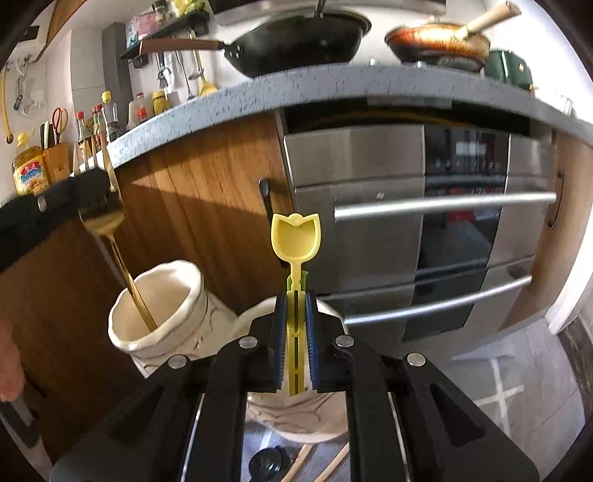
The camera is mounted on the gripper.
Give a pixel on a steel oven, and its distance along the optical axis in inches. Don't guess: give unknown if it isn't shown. (426, 222), 13.0 inches
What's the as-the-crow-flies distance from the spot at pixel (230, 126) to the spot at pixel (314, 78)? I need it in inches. 5.1
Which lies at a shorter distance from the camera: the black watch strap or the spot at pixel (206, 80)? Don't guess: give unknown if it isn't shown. unknown
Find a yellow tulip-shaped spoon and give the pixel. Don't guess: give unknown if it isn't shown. (295, 239)
